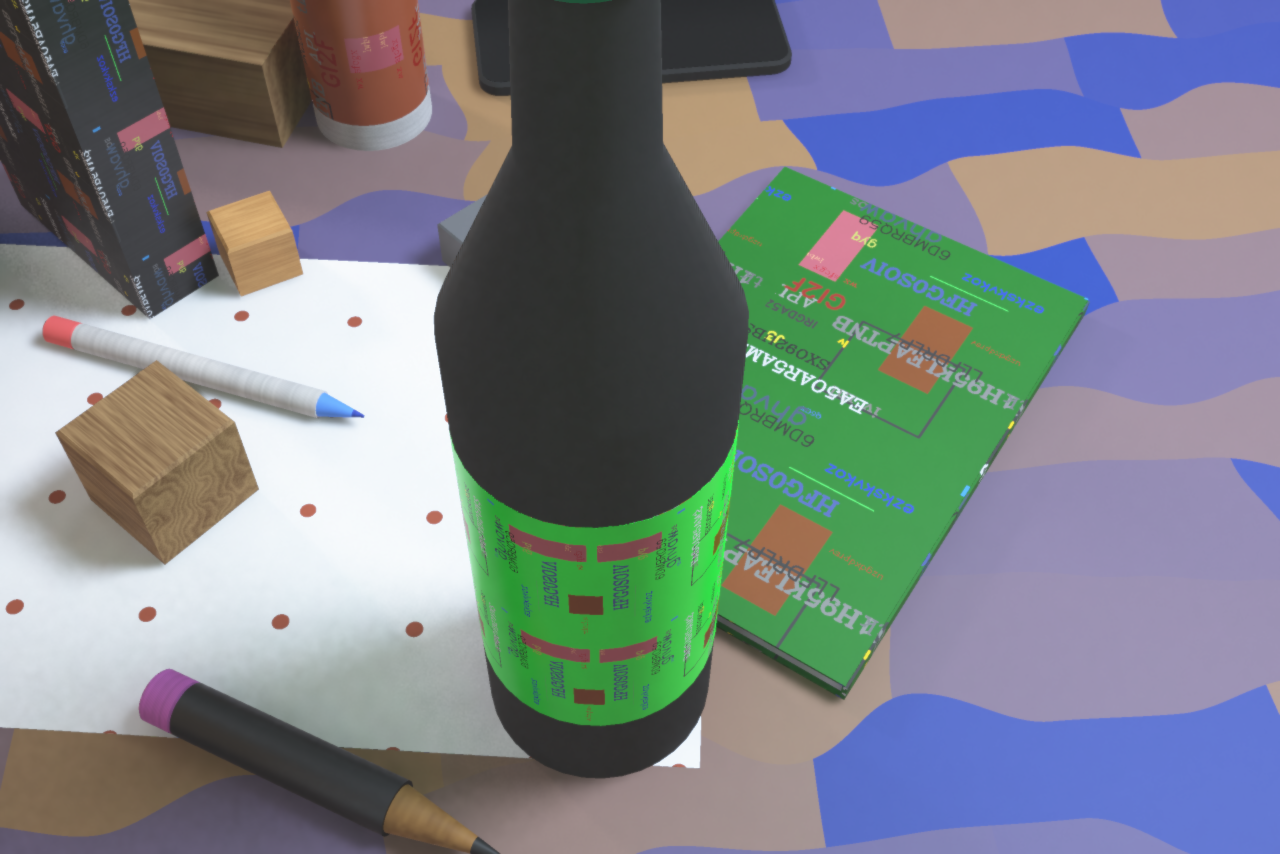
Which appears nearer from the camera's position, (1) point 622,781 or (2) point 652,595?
(2) point 652,595

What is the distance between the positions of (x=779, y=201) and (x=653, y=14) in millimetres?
361

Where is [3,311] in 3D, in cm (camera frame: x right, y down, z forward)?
(-26.8, -4.9, 57.9)

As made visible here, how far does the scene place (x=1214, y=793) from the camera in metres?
0.455

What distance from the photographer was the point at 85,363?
56.2 cm

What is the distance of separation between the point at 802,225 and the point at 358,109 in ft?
0.682

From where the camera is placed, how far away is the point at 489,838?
443 mm

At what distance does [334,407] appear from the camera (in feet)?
1.768

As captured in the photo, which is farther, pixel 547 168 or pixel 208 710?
pixel 208 710

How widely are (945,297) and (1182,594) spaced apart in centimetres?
15.5

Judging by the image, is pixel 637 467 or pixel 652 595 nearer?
pixel 637 467

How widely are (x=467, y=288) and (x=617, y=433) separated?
0.047m

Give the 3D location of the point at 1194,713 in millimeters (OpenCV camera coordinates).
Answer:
(191, 99, 473)

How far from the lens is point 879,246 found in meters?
0.596

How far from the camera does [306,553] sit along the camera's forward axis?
508mm

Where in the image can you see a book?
(864, 414)

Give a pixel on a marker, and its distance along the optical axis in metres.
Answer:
(196,369), 0.548 metres

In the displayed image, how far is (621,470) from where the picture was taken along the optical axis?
31.9 centimetres

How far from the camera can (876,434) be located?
533 mm
